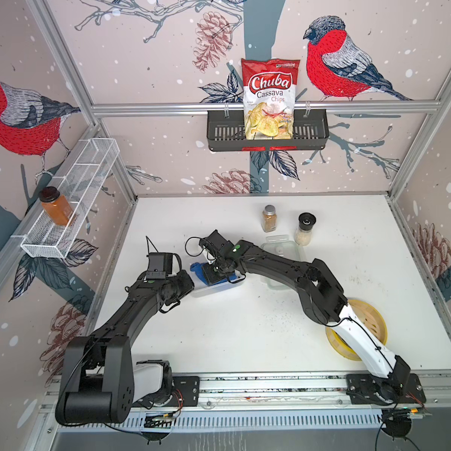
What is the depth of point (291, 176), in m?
1.23
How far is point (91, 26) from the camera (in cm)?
77.9
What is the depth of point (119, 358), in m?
0.42
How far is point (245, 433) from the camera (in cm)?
68.7
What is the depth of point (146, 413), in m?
0.73
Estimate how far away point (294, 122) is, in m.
0.90
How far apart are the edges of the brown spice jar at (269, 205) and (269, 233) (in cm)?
11.1
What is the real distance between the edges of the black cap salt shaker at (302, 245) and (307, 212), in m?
0.14
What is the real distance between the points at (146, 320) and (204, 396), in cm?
33.6
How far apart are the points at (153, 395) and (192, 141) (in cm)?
85.3
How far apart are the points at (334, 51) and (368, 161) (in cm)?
49.8
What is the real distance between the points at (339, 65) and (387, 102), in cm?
22.1
